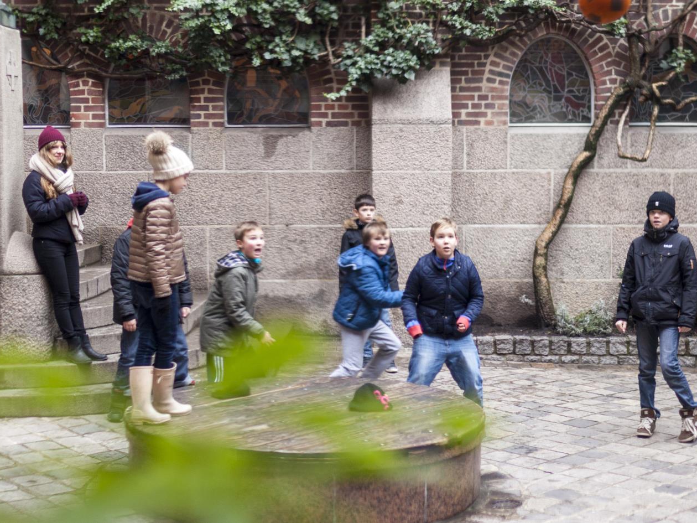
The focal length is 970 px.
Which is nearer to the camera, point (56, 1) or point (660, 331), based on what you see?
point (660, 331)

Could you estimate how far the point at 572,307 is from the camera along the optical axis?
973 cm

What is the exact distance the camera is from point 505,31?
9337 mm

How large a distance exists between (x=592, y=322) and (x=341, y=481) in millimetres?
7427

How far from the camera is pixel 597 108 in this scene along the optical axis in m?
9.61

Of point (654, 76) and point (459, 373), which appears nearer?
point (459, 373)

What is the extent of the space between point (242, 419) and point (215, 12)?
266 inches

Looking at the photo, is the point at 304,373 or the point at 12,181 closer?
the point at 304,373

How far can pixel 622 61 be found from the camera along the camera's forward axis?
9.54m

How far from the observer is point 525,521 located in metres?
4.88

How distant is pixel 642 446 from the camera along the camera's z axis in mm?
6237

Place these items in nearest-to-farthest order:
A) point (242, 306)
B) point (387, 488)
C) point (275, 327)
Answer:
point (275, 327)
point (387, 488)
point (242, 306)

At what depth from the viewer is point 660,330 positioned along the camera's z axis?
6.38 metres

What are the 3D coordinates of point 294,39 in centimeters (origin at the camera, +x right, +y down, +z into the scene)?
(-52, -214, 938)

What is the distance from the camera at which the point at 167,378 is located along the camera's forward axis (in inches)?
208

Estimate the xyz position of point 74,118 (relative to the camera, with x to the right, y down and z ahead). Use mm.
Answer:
(-2705, -1417, 9637)

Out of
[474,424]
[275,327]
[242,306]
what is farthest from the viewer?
[242,306]

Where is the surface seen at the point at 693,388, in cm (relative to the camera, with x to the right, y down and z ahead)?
(287, 106, 802)

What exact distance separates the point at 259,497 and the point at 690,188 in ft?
29.2

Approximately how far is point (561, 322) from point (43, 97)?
557cm

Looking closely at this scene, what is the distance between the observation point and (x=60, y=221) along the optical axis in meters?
7.12

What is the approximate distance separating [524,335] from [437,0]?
129 inches

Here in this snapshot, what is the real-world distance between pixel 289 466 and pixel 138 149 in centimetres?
625
